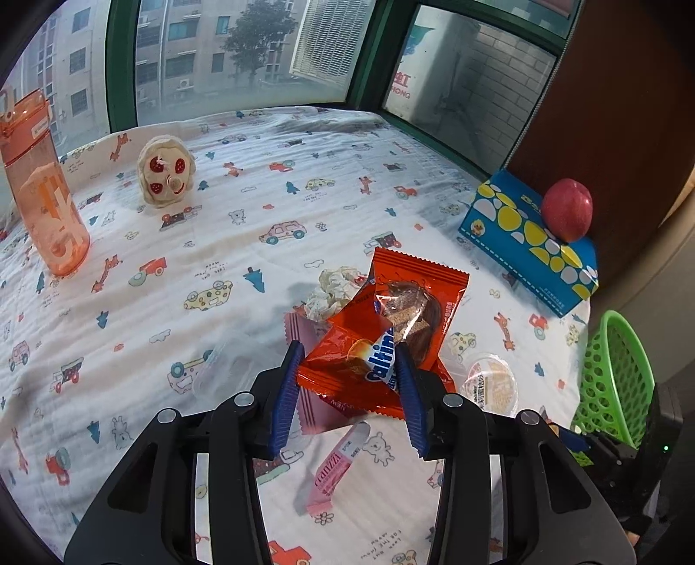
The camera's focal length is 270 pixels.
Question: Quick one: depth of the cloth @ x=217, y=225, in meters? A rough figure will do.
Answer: Roughly 0.28 meters from the viewpoint.

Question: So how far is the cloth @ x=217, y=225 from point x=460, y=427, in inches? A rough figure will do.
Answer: I'd say 12 inches.

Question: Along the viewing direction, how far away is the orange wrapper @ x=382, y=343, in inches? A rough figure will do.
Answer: It's 5 inches away.

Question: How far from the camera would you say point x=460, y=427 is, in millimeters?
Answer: Roughly 64 millimeters.

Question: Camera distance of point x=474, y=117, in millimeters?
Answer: Estimated at 921 millimeters.

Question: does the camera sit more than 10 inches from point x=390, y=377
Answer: Nope

